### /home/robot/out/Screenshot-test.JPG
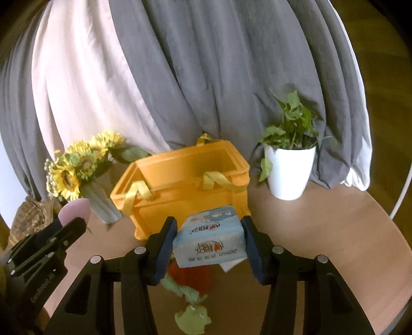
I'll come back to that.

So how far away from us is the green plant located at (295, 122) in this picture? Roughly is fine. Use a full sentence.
The green plant located at (295, 122) has a depth from the camera of 28 centimeters.
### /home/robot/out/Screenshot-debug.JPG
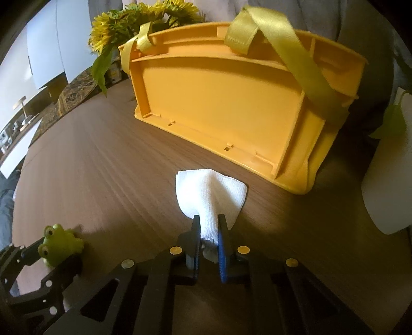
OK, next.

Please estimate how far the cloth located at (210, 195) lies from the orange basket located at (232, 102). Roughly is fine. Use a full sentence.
The actual distance between the cloth located at (210, 195) and the orange basket located at (232, 102) is close to 8 centimeters.
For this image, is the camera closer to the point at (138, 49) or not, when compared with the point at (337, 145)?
yes
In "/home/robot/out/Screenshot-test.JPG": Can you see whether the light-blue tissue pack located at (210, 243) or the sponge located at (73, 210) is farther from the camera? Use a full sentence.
Of the light-blue tissue pack located at (210, 243) and the sponge located at (73, 210), the one sitting further away is the sponge.
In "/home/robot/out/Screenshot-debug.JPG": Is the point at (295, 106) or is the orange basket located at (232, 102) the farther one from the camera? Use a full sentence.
Measured from the camera, the farther of the point at (295, 106) and the orange basket located at (232, 102) is the orange basket located at (232, 102).
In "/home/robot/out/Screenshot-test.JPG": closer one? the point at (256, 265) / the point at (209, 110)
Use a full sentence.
Out of the point at (256, 265) and the point at (209, 110), closest to the camera is the point at (256, 265).
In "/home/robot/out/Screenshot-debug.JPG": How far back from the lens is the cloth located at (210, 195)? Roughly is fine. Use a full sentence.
The distance between the lens and the cloth located at (210, 195) is 13 centimeters.
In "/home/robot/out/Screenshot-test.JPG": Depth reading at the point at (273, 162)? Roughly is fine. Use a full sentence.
Measured from the camera, the point at (273, 162) is 34 centimeters away.
